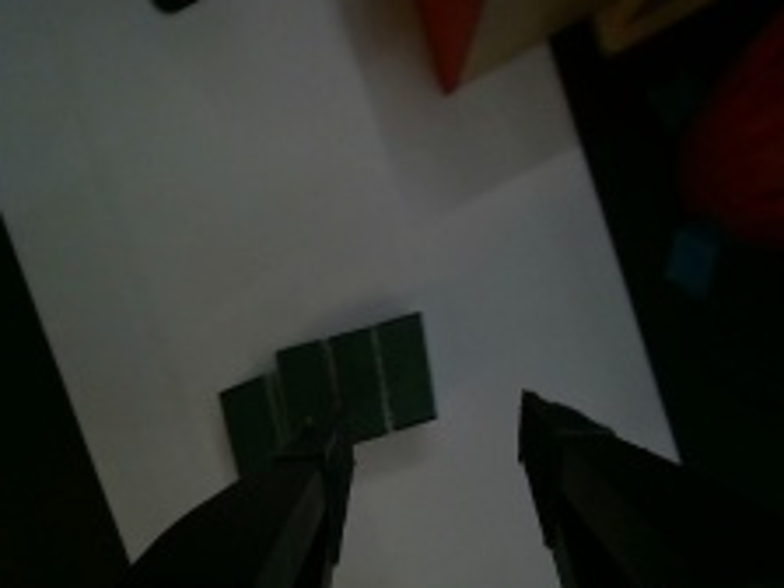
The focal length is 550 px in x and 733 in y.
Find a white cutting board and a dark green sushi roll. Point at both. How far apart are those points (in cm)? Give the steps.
White cutting board: at (162, 232), depth ≈ 27.2 cm
Dark green sushi roll: at (330, 393), depth ≈ 23.8 cm
Offset in the image plane ≈ 10.6 cm
Depth offset = 27.2 − 23.8 = 3.4 cm
Distance = √(offset in the image plane² + depth offset²) = √(10.6² + 3.4²) = 11.1 cm
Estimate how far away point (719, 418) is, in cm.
30.3
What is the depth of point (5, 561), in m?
0.270
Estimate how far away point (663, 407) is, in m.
0.299
